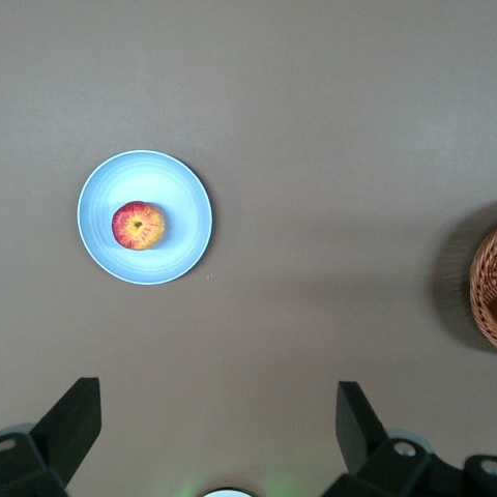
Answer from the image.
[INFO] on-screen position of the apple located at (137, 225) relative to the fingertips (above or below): above
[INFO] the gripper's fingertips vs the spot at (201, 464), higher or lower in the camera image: higher
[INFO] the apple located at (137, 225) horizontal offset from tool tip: 13.8 cm left
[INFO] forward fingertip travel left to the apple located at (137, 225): 39.6 cm
